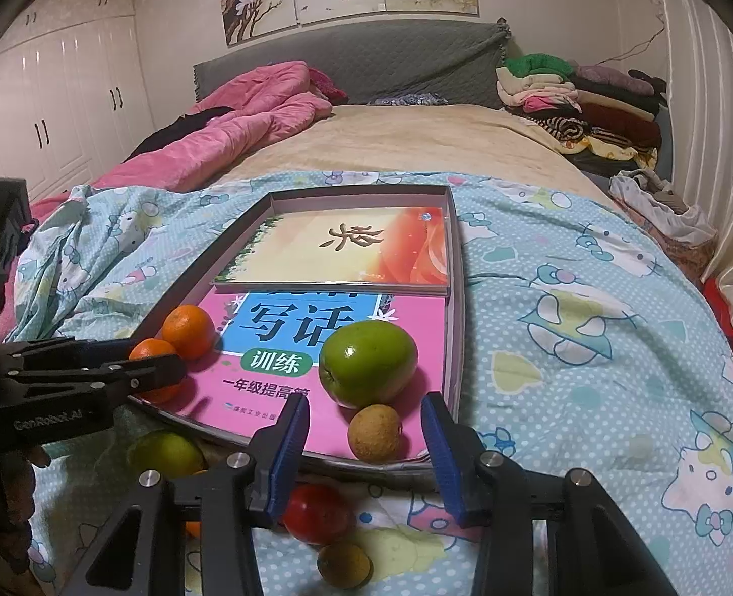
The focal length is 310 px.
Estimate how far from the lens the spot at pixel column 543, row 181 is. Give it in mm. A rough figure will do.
~442 millimeters.

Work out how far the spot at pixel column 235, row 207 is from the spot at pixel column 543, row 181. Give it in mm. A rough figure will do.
~498 millimeters.

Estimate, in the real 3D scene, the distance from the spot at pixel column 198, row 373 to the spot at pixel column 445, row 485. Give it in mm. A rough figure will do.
~181 millimeters.

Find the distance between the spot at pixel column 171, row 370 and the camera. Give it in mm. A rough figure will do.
~151 millimeters.

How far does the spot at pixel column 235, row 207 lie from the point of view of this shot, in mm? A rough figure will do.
~412 millimeters.

